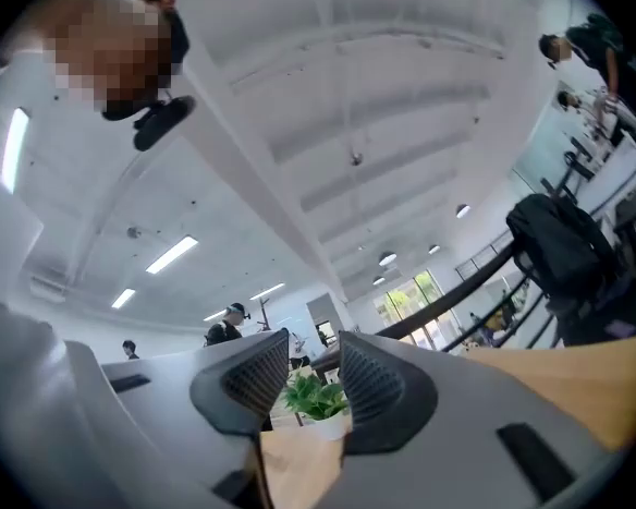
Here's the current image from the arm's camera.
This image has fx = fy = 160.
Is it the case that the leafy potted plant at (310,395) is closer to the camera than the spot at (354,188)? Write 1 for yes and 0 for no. 1
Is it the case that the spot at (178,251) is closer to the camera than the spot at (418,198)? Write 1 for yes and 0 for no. 1
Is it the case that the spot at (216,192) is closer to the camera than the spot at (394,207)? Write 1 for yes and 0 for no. 1
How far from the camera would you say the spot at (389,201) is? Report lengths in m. 4.43 m
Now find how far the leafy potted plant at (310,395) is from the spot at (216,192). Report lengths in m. 2.89 m
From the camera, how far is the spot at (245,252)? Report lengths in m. 3.97 m
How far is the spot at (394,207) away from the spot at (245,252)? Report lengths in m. 4.32 m
